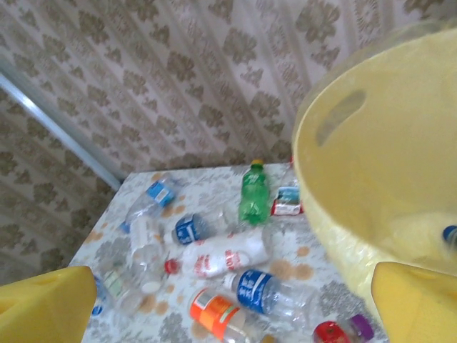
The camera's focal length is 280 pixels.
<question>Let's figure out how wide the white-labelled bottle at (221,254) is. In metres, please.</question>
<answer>Best guess: 0.073 m.</answer>
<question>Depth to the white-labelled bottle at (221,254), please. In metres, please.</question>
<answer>Close to 0.532 m.</answer>
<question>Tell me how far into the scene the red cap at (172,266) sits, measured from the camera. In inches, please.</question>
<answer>Roughly 23.4 in from the viewpoint.</answer>
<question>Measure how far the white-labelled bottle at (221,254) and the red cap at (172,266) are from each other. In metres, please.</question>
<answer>Approximately 0.133 m.</answer>
